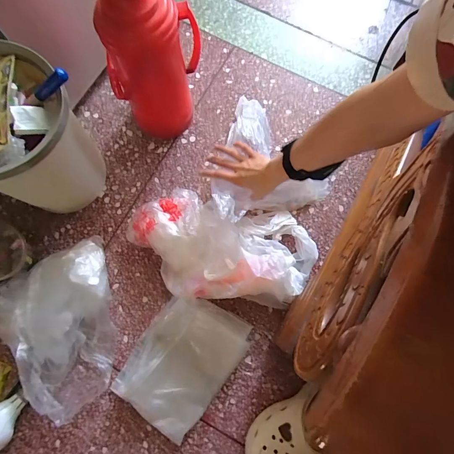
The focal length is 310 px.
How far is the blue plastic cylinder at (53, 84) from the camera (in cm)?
51.6
